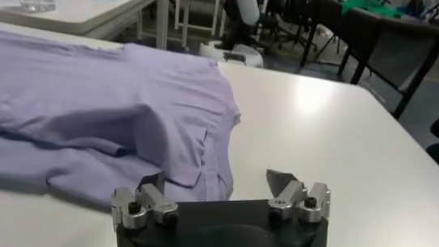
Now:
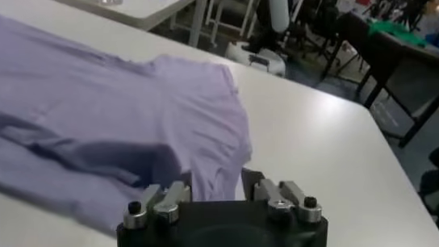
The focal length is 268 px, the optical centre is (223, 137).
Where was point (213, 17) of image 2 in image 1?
[181, 21]
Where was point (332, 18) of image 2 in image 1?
[302, 3]
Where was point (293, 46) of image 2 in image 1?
[267, 38]
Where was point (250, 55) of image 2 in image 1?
[224, 52]
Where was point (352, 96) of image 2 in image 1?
[335, 78]
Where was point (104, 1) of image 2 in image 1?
[32, 9]
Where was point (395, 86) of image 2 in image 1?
[378, 61]
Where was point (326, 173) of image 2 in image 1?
[341, 187]
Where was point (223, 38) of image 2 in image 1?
[193, 40]
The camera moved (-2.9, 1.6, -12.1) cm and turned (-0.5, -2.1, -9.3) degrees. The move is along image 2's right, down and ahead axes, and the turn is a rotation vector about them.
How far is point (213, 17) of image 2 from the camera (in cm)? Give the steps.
Match in image 1: (181, 21)
Lens distortion: small
Without the rotation = (181, 21) rotated by (0.5, 2.1, 9.3) degrees = (210, 14)
Disparity in x = 210 - 213 = -3 px, too small to triangulate
Depth ≈ 387.4 cm
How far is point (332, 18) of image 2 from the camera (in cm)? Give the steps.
Match in image 1: (302, 3)
Lens distortion: small
Without the rotation = (302, 3) rotated by (0.5, 2.1, 9.3) degrees = (334, 14)
Disparity in y = 14 - 18 = -4 px, too small to triangulate
Depth ≈ 336.1 cm
